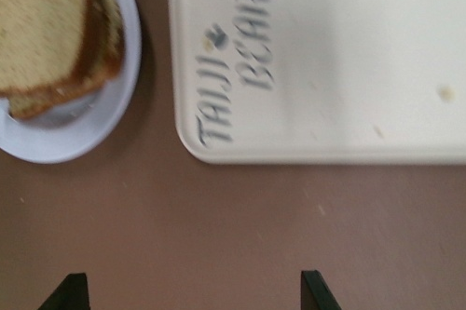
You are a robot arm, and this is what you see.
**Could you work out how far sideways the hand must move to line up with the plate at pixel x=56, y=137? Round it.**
left 15 cm

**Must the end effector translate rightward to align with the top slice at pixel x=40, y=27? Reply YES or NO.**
NO

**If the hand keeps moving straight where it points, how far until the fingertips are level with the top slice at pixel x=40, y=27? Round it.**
~14 cm

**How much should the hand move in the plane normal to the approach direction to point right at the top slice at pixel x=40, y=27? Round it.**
left 13 cm, up 14 cm

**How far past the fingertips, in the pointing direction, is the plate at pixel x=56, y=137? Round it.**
~20 cm

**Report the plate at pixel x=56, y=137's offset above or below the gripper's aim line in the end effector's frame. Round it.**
up 5 cm

